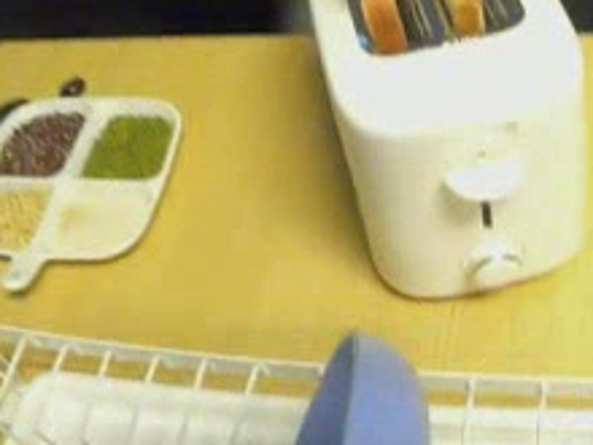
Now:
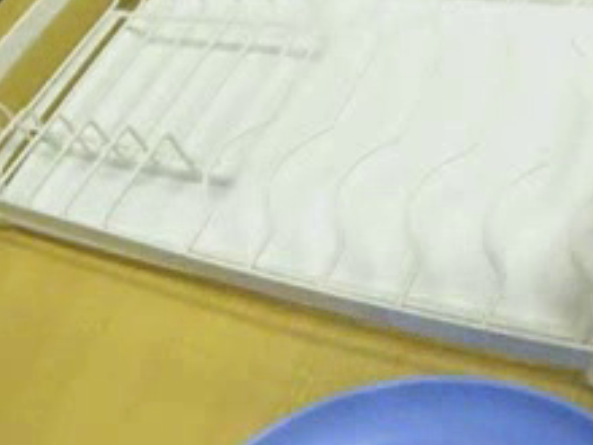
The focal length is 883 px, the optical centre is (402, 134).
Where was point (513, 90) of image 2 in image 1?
out of view
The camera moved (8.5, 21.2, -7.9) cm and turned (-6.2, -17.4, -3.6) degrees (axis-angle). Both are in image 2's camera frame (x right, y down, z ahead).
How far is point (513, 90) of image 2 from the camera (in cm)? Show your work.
In image 1: out of view, so can't triangulate
Estimated depth ≈ 41.9 cm
